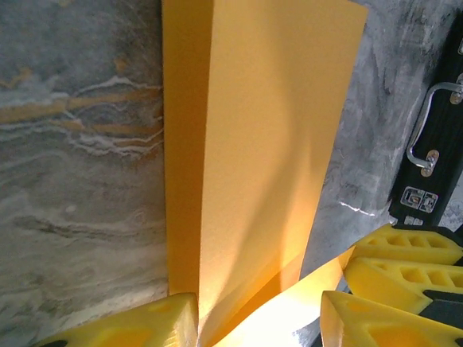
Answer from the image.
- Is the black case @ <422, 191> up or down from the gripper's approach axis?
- down
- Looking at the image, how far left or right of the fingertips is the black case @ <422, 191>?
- right: 8.8 in
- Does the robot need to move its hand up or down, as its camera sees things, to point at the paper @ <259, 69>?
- up
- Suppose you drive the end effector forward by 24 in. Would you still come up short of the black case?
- no
